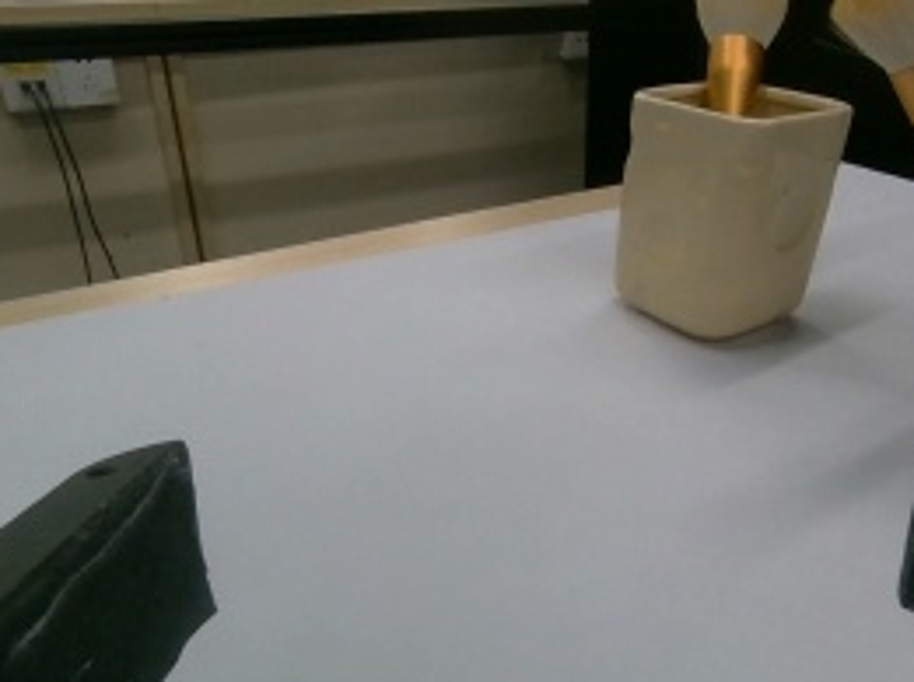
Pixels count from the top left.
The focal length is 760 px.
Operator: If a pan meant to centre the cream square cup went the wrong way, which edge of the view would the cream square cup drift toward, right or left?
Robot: right
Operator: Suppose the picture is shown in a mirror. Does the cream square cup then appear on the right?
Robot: no
